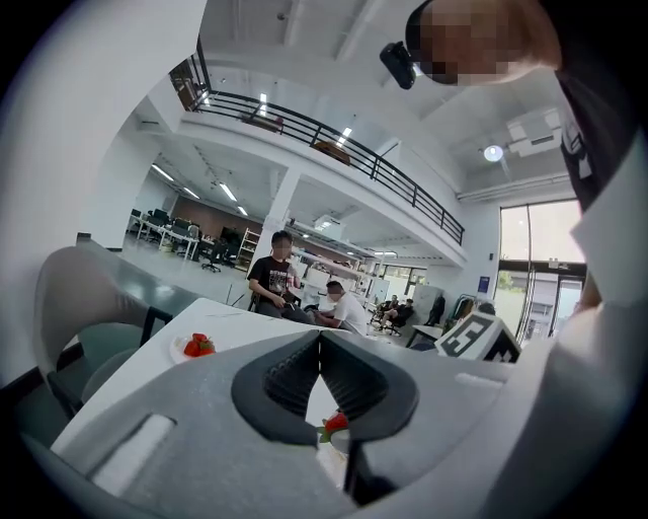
Which lies at the greater depth: the spot at (263,268) or the spot at (442,252)?
the spot at (442,252)
If you measured from the camera, would the spot at (352,309) or the spot at (312,154) be closer?
Going with the spot at (352,309).
Camera distance of the spot at (323,152)?
The depth is 8.6 feet.
